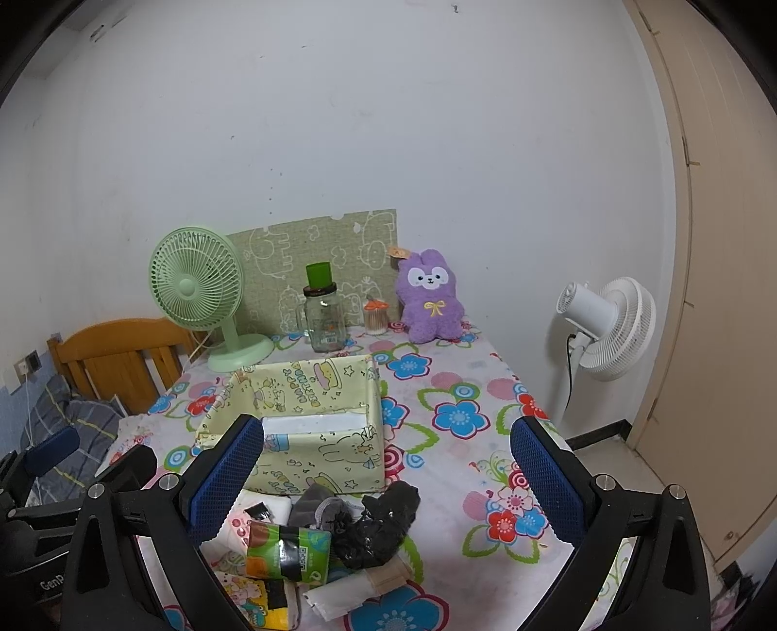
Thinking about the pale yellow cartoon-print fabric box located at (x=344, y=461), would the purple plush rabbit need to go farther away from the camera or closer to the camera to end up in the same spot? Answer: Closer.
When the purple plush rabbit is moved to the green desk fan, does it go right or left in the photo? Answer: Left.
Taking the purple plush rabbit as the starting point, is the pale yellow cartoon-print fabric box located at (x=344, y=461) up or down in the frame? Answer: Down.
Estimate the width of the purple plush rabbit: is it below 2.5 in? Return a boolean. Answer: False
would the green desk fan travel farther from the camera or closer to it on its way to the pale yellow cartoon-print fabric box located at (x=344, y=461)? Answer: Closer.
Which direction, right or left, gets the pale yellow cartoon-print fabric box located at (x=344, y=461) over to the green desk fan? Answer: Left.
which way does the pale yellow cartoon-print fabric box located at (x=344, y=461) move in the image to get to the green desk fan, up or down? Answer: Up.
